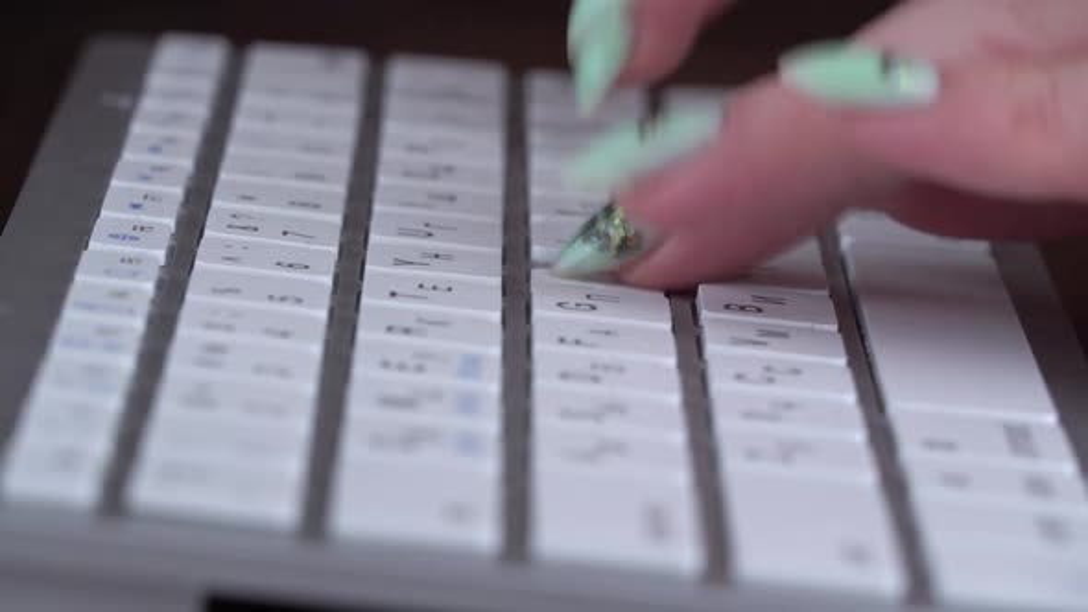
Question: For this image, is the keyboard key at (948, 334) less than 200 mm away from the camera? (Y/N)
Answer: N

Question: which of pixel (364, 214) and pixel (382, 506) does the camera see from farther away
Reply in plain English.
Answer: Pixel (364, 214) is farther.

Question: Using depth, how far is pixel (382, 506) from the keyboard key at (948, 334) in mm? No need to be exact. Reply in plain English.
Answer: Just about 70 mm.

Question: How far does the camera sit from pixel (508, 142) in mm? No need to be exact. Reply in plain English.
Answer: The depth is 277 mm.

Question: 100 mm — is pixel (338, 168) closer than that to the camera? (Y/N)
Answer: N

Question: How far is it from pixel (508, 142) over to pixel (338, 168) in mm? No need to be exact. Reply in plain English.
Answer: I get 24 mm.

